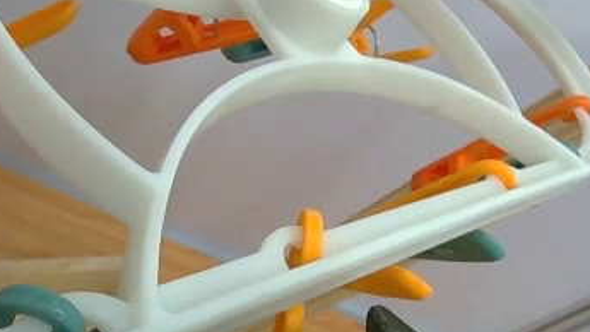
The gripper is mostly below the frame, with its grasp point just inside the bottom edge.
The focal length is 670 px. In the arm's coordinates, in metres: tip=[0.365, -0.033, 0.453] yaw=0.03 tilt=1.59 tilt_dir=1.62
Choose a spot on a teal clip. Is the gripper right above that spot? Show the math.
Teal clip: at (33, 302)
Spot straight below the gripper: (254, 326)
Offset right in the picture ≈ -0.054 m
Offset up in the picture ≈ -0.028 m, after correcting for the viewing angle (in raw pixels, the point is above the landing spot)
Picture right, in the arm's axes = (cos(yaw), sin(yaw)) = (cos(0.03), sin(0.03)) = (1.000, 0.030)
Picture up, in the arm's axes = (-sin(yaw), cos(yaw)) = (-0.030, 1.000)
Move = offset right × picture right + offset up × picture up = -0.054 × (1.000, 0.030) + (-0.028) × (-0.030, 1.000) = (-0.053, -0.030) m
Goal = tip + move = (0.365, -0.033) + (-0.053, -0.030) = (0.312, -0.063) m
Distance to move = √((-0.053)² + (-0.030)²) = 0.061 m
Lined up (within 0.02 m)? 0.061 ≥ 0.02, so no
